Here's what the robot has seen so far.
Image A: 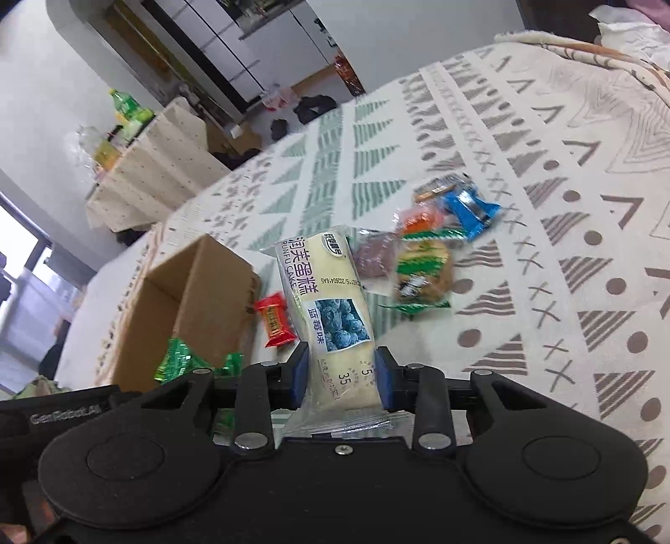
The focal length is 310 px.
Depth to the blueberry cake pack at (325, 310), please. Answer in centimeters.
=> 14.2 centimetres
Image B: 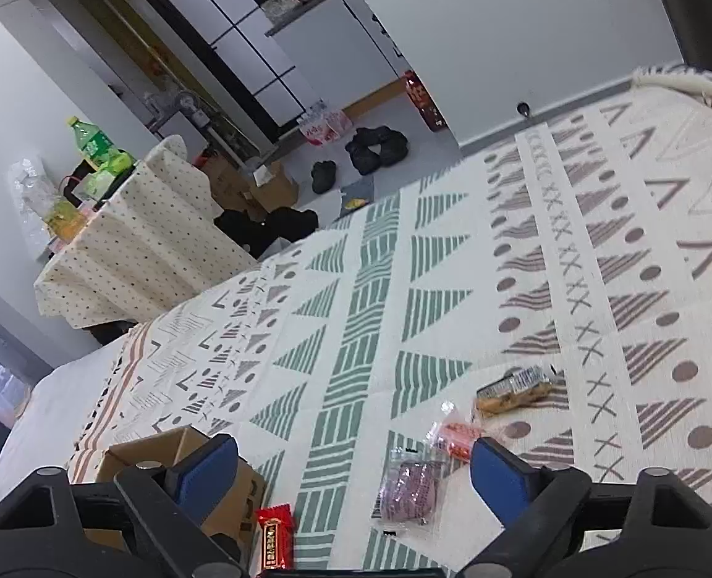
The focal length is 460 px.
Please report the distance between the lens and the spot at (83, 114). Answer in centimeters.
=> 153.7 centimetres
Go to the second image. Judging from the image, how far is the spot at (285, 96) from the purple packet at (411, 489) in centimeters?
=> 334.2 centimetres
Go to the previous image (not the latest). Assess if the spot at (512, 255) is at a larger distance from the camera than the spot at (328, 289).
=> yes
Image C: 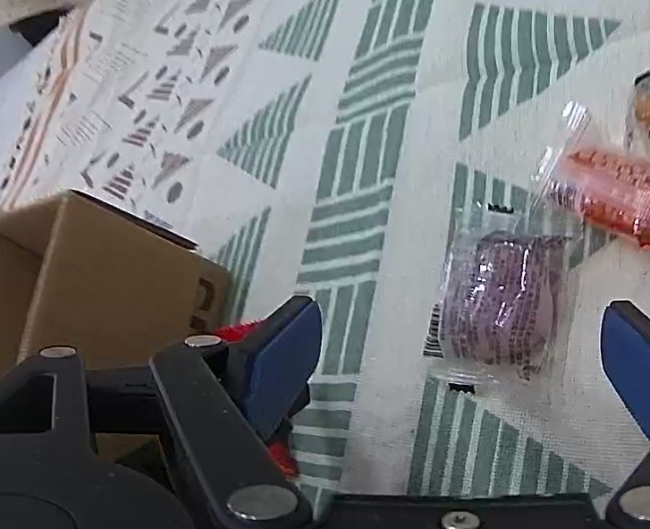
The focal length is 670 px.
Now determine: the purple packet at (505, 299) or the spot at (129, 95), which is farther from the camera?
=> the spot at (129, 95)
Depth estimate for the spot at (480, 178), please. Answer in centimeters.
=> 24.2 centimetres
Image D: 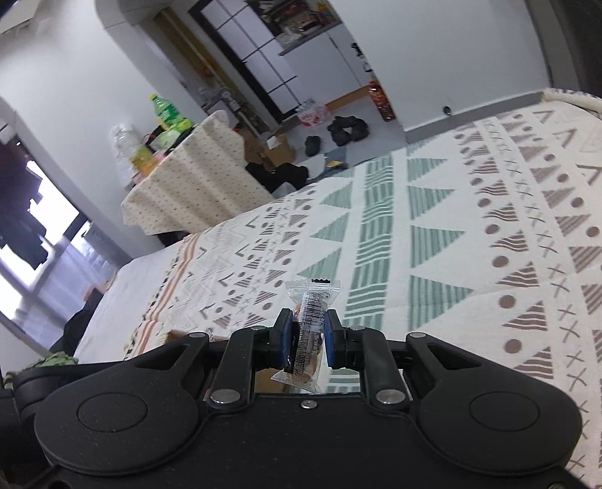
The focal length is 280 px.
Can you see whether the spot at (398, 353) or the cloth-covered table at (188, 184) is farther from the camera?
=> the cloth-covered table at (188, 184)
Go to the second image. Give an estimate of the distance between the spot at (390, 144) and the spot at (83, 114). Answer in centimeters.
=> 128.3 centimetres
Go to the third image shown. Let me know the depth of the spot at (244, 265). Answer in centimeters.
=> 33.2 centimetres
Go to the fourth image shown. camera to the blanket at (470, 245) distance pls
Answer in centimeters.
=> 27.7 centimetres
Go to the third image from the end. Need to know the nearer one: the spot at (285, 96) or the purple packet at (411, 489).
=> the purple packet at (411, 489)
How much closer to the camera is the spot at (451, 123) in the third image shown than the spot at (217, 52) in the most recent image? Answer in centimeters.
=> 229.6 centimetres
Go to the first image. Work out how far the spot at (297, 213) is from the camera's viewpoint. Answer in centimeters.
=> 43.4 centimetres
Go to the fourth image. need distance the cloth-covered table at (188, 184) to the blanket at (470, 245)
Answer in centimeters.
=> 88.4 centimetres
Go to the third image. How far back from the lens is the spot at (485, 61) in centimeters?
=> 26.1 centimetres
